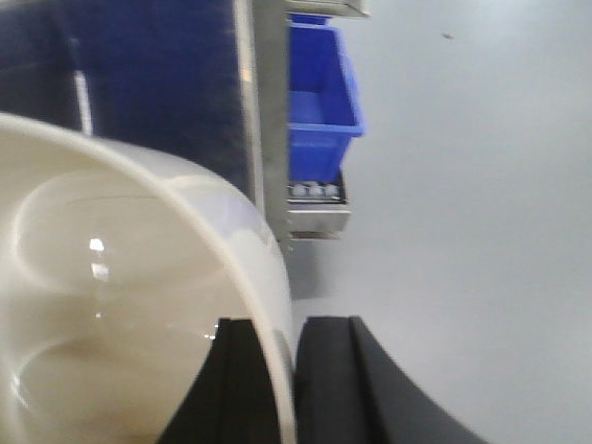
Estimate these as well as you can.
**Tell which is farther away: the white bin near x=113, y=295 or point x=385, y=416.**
The white bin near x=113, y=295

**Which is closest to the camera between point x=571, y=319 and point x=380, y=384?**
Point x=380, y=384

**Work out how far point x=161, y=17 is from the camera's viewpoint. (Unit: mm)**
525 mm

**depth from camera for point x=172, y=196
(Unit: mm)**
93 mm

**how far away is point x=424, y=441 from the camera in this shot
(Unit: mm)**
71 mm

